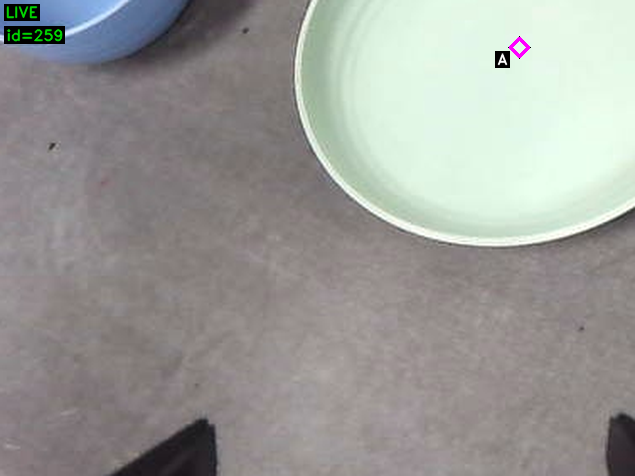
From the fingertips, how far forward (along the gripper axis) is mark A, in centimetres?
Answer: Roughly 27.3 cm.
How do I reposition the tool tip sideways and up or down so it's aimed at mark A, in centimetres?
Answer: 5.2 cm right and 3.5 cm up.
